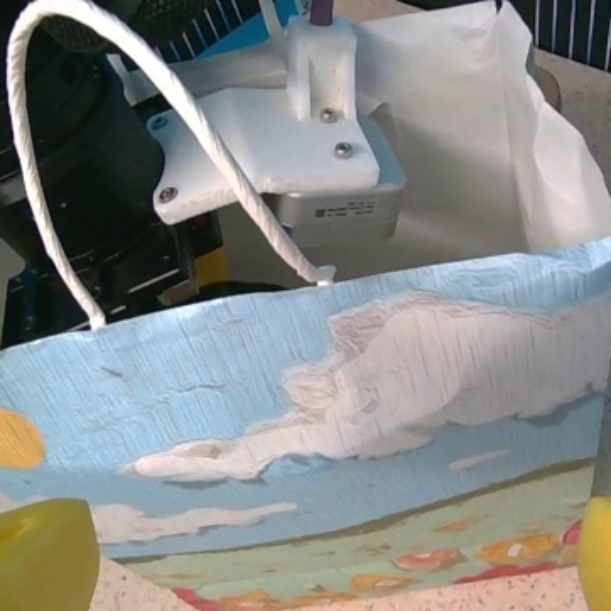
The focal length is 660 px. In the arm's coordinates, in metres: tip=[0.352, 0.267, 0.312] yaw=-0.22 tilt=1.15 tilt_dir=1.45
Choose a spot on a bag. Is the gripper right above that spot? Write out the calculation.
Bag: pixel (382, 431)
Going straight down, the gripper lands: below the picture
Error right in the picture ≈ -0.005 m
Error up in the picture ≈ 0.060 m
Picture right, in the arm's axes = (cos(yaw), sin(yaw)) = (cos(-0.22), sin(-0.22)) = (0.976, -0.218)
Picture up, in the arm's axes = (-sin(yaw), cos(yaw)) = (0.218, 0.976)
Move = error right * picture right + error up * picture up = -0.005 * (0.976, -0.218) + 0.060 * (0.218, 0.976) = (0.008, 0.060) m
New position = tip + move = (0.352, 0.267) + (0.008, 0.060) = (0.360, 0.327) m
Distance to move = sqrt(0.008^2 + 0.060^2) = 0.061 m
Lined up (within 0.02 m)? 0.061 >= 0.02, so no
